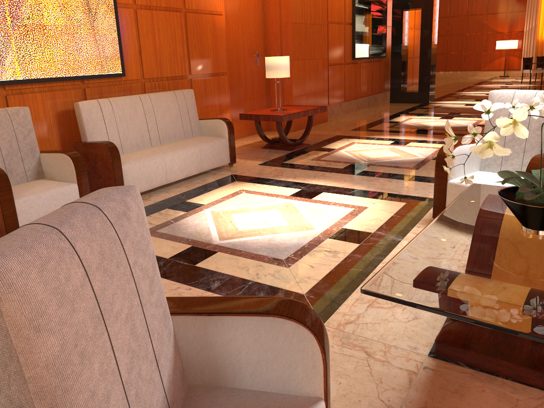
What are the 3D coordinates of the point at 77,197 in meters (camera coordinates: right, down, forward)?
(-1.57, 0.10, 3.80)

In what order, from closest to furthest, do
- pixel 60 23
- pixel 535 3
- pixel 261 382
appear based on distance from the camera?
pixel 261 382, pixel 60 23, pixel 535 3

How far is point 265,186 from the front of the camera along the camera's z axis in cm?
478

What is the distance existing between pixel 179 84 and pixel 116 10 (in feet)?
4.01

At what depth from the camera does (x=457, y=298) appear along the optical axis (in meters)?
1.53

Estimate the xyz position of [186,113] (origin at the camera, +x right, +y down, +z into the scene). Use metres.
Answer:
(-1.00, -0.84, 5.54)

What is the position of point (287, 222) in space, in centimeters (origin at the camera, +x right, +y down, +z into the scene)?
(12, 30, 372)

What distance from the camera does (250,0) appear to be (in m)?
7.53

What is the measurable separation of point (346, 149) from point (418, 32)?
9.13 m

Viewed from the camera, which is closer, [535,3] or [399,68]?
[399,68]

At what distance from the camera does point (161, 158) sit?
471 cm

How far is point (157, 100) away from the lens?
5.19 meters

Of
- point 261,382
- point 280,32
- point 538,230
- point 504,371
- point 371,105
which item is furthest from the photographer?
point 371,105

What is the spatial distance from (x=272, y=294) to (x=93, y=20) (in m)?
3.55

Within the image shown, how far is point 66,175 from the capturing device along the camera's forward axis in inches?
150

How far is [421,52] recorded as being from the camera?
11.3 metres

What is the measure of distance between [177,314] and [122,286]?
316mm

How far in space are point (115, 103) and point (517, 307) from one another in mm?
4198

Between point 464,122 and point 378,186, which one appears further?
point 464,122

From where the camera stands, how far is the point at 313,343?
127 centimetres

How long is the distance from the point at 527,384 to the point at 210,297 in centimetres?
133

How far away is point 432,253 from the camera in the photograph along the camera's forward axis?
1875mm

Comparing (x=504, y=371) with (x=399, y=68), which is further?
(x=399, y=68)
